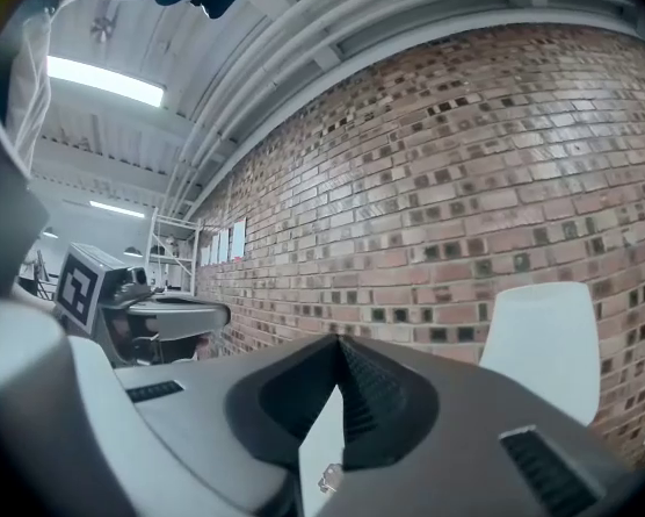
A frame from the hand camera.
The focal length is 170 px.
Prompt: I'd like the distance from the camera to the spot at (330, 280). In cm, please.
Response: 68 centimeters.

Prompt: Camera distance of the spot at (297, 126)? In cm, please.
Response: It's about 95 centimeters away.

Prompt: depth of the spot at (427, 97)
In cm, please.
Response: Around 45 centimeters.

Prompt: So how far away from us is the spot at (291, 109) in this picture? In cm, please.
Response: The spot at (291, 109) sits about 103 centimeters away.

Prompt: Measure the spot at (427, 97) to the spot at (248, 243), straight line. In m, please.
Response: Approximately 1.24 meters.

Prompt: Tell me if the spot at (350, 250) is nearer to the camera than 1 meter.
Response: yep

